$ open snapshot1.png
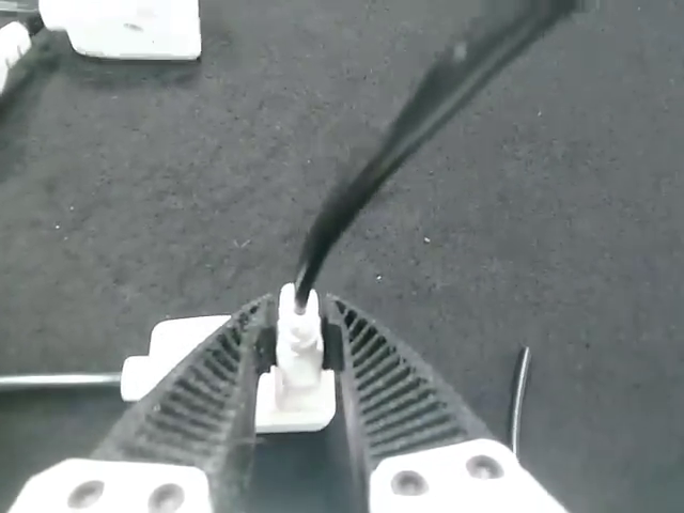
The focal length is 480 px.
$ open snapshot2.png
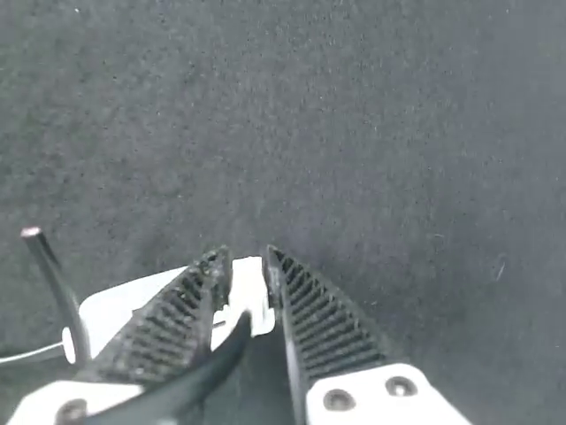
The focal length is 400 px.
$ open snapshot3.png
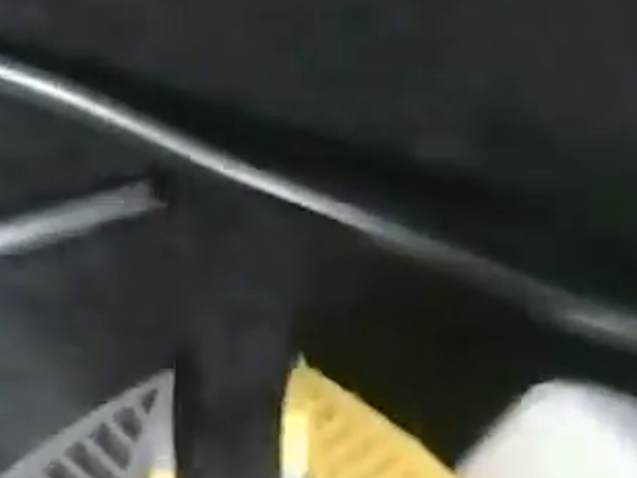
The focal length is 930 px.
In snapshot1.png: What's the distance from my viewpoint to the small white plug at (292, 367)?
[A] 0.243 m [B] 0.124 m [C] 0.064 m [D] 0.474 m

B

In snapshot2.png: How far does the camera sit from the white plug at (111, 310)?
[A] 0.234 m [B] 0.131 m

B

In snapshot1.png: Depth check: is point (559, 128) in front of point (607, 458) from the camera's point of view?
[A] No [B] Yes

A

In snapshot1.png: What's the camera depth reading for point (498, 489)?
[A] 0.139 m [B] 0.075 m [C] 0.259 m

B

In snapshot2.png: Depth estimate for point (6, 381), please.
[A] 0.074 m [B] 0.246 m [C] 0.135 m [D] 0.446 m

C

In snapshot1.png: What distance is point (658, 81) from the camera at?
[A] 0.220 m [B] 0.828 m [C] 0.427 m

A

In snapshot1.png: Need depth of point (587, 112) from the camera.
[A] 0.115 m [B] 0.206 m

B

